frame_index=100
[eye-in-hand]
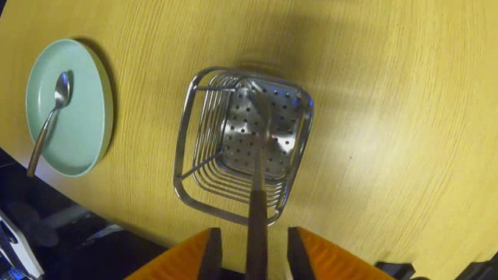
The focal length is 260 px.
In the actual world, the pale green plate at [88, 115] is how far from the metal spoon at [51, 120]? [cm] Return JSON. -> {"result_cm": 10}
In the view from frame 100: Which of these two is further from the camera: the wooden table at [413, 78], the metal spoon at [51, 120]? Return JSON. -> {"result": "metal spoon"}
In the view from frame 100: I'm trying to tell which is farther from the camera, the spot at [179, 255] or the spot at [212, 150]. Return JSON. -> {"result": "spot at [212, 150]"}
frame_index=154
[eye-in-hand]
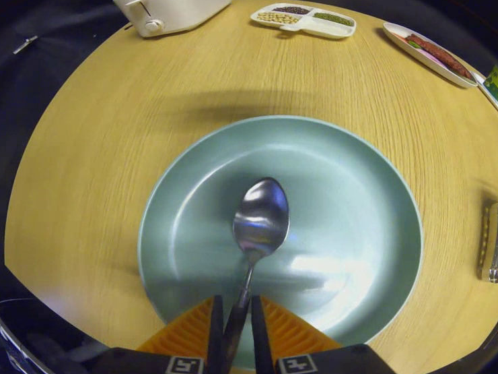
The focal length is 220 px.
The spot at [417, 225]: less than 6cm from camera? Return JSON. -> {"result": false}
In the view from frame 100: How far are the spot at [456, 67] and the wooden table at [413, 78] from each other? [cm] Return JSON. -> {"result_cm": 6}
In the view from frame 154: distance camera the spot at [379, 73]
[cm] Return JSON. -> {"result_cm": 20}
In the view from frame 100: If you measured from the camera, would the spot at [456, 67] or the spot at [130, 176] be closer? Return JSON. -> {"result": "spot at [456, 67]"}
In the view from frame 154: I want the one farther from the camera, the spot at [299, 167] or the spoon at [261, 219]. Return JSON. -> {"result": "spot at [299, 167]"}
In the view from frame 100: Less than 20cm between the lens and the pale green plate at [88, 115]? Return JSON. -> {"result": false}
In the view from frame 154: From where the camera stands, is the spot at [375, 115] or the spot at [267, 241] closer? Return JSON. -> {"result": "spot at [267, 241]"}
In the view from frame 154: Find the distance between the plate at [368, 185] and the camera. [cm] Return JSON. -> {"result_cm": 16}
